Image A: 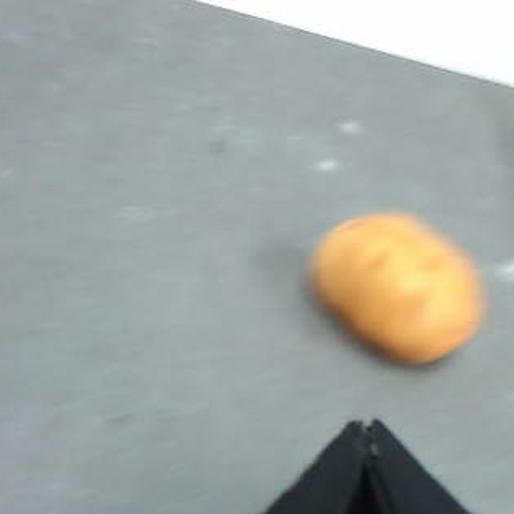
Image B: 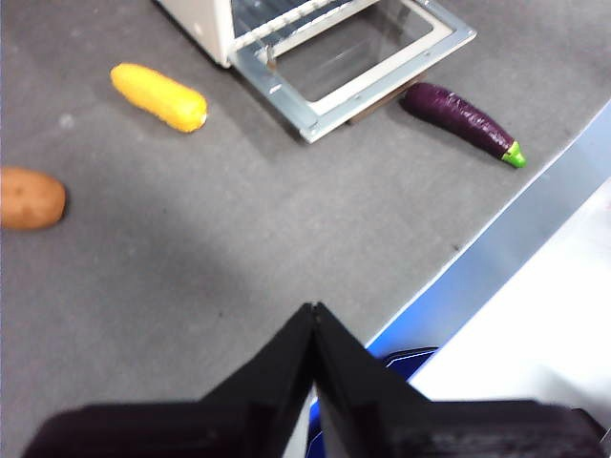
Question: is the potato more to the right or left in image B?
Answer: Left.

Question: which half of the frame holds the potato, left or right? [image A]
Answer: Right.

